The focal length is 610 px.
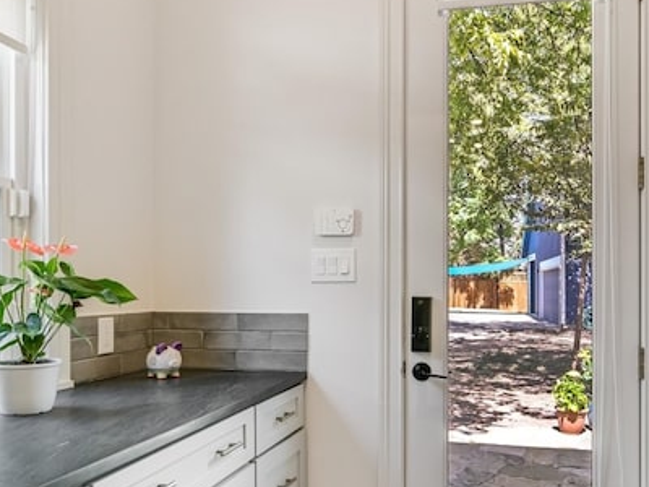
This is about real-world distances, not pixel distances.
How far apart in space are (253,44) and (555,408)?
5.58 feet

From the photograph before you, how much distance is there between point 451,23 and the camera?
2.16 metres

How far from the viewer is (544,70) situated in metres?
2.05

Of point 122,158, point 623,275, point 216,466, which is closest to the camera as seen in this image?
point 216,466

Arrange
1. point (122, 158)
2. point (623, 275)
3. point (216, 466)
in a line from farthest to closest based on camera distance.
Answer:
point (122, 158), point (623, 275), point (216, 466)

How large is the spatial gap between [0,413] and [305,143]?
128 centimetres

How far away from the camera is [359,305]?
2.17 m

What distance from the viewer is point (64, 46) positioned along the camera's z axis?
2.03m

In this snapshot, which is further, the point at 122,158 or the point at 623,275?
the point at 122,158

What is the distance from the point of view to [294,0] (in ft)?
7.64

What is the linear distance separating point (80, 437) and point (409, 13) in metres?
1.71

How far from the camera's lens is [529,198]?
2046 mm

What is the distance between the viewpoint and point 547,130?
204 cm

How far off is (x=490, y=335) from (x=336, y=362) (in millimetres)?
557

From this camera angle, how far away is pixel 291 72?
7.58 feet

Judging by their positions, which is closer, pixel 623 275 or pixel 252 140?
pixel 623 275

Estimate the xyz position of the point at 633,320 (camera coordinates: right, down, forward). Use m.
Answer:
(1.02, 0.25, 1.90)

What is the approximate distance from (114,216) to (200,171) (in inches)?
14.3

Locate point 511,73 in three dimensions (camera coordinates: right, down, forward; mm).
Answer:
(645, -580, 2086)

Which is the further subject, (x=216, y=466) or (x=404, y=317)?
(x=404, y=317)

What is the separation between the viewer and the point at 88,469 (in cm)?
109

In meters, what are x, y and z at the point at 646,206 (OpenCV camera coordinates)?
(1.05, -0.12, 1.90)

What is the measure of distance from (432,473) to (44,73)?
1.77 meters
